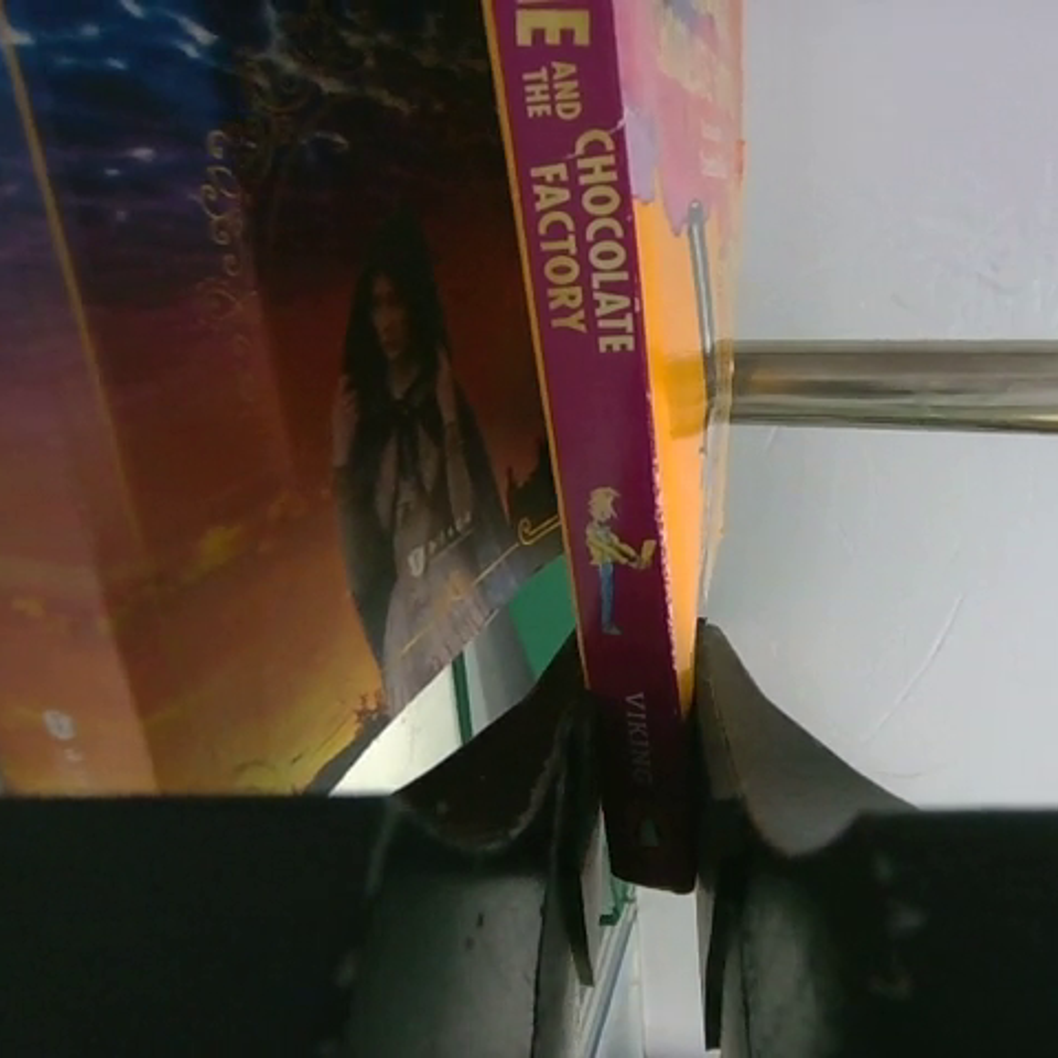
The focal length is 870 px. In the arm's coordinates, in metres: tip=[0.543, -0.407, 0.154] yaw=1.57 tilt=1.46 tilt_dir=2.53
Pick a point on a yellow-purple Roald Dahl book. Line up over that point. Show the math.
Yellow-purple Roald Dahl book: pixel (618, 89)
Where the gripper would land: (423, 638)
Offset right in the picture ≈ -0.075 m, ignoring height (the point only appears right of the landing spot because of the viewpoint)
Offset up in the picture ≈ 0.053 m
Picture right, in the arm's axes = (cos(yaw), sin(yaw)) = (cos(1.57), sin(1.57)) = (0.001, 1.000)
Picture up, in the arm's axes = (-sin(yaw), cos(yaw)) = (-1.000, 0.001)
Move = offset right · picture right + offset up · picture up = -0.075 · (0.001, 1.000) + 0.053 · (-1.000, 0.001) = (-0.053, -0.075) m
Target = tip + move = (0.543, -0.407) + (-0.053, -0.075) = (0.490, -0.482) m
Length of the move = √((-0.053)² + (-0.075)²) = 0.092 m
Lined up already (within 0.02 m)? 0.092 ≥ 0.02, so no
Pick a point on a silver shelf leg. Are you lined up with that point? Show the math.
Silver shelf leg: pixel (1034, 386)
Where the gripper would land: (423, 638)
Offset right in the picture ≈ 0.099 m
Offset up in the picture ≈ 0.064 m
Picture right, in the arm's axes = (cos(yaw), sin(yaw)) = (cos(1.57), sin(1.57)) = (0.001, 1.000)
Picture up, in the arm's axes = (-sin(yaw), cos(yaw)) = (-1.000, 0.001)
Move = offset right · picture right + offset up · picture up = 0.099 · (0.001, 1.000) + 0.064 · (-1.000, 0.001) = (-0.064, 0.099) m
Target = tip + move = (0.543, -0.407) + (-0.064, 0.099) = (0.479, -0.308) m
Length of the move = √((-0.064)² + 0.099²) = 0.118 m
Lined up (within 0.02 m)? 0.118 ≥ 0.02, so no
